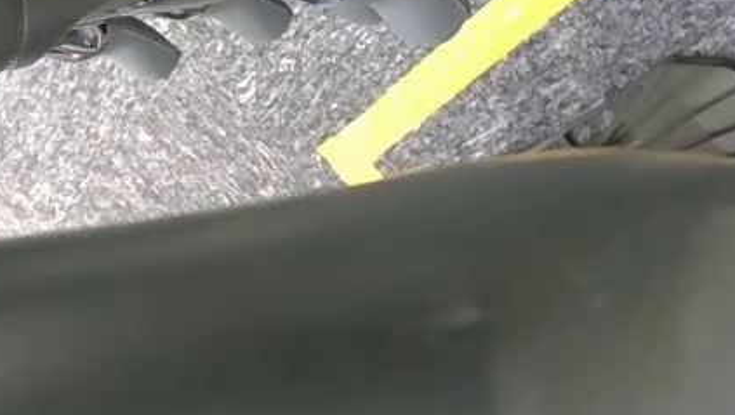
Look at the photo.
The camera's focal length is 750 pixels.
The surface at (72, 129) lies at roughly 996 mm from the camera.
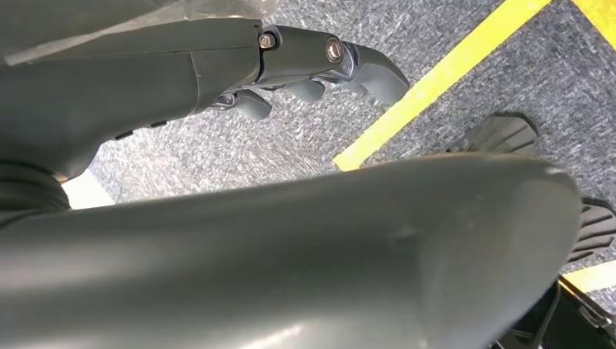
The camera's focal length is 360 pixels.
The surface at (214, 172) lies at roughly 1100 mm from the camera.
